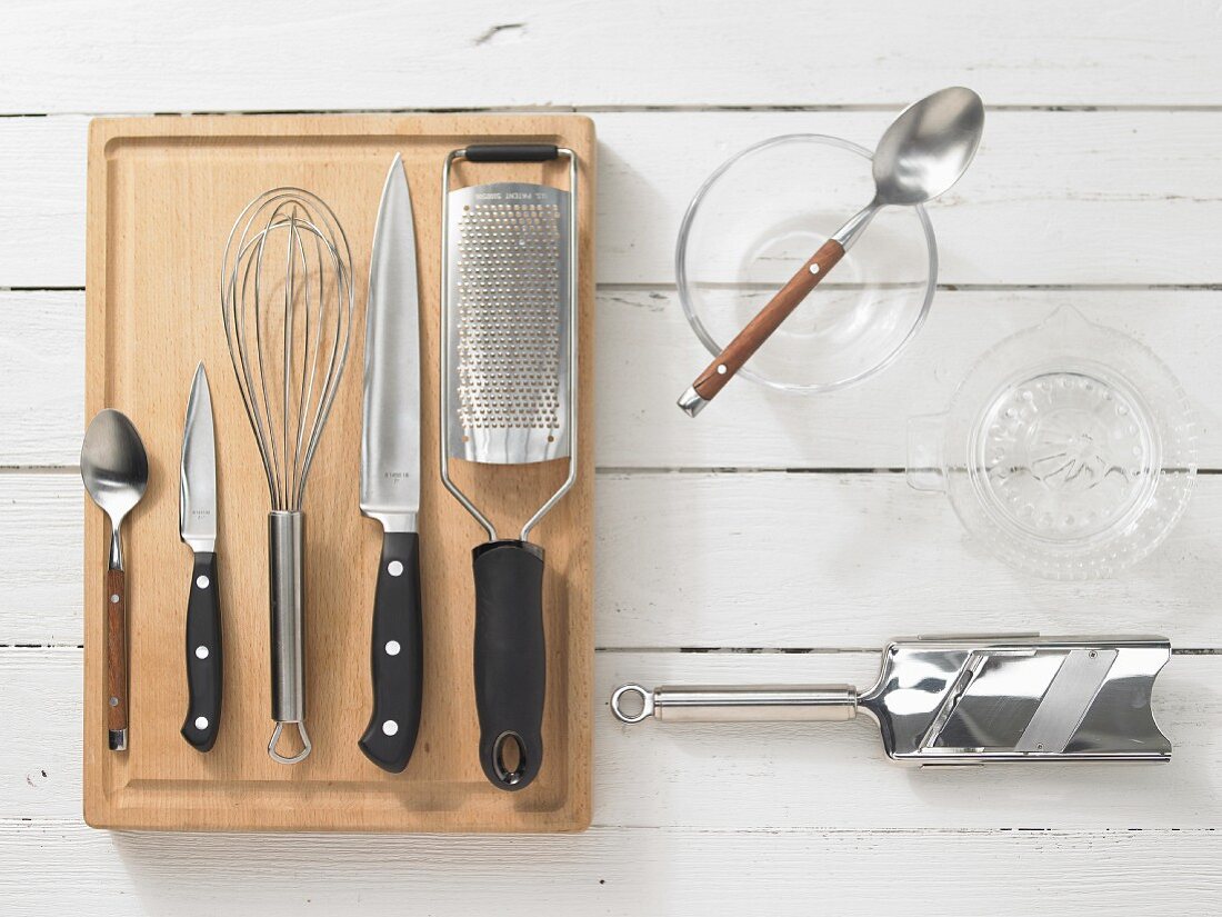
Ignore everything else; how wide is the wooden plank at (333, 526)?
About 0.260 metres.
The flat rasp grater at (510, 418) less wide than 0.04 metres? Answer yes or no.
No.
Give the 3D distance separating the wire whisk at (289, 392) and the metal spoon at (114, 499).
About 0.104 metres.
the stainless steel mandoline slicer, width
About 0.065 metres.
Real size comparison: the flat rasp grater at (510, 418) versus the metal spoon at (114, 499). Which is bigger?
The flat rasp grater.
